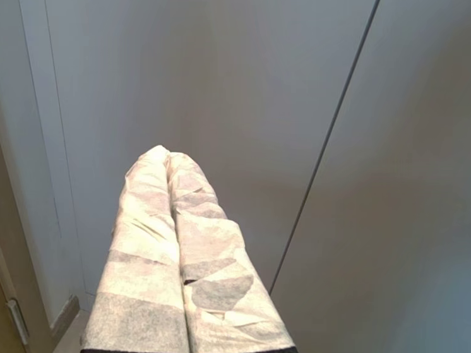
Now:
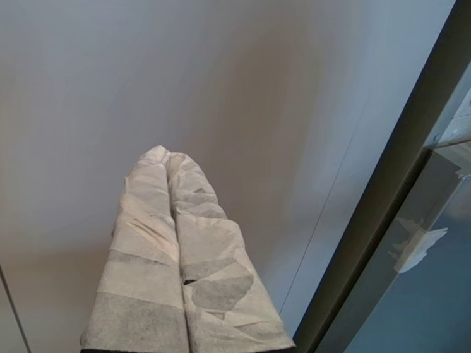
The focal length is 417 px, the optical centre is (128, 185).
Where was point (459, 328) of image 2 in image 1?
out of view
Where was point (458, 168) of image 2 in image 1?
out of view
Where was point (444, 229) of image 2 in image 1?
out of view
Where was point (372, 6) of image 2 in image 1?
out of view
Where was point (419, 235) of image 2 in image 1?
out of view
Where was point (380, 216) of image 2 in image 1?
out of view
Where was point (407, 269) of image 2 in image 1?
out of view
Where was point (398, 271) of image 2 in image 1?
out of view
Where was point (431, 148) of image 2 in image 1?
out of view
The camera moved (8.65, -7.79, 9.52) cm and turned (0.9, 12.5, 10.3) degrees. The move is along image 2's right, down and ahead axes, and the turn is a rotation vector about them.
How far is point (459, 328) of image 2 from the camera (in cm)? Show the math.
Same point in image 1: out of view, so can't triangulate
Depth by eye ≈ 94.1 cm
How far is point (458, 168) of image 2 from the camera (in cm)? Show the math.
Same point in image 1: out of view, so can't triangulate
Depth by eye ≈ 51.2 cm
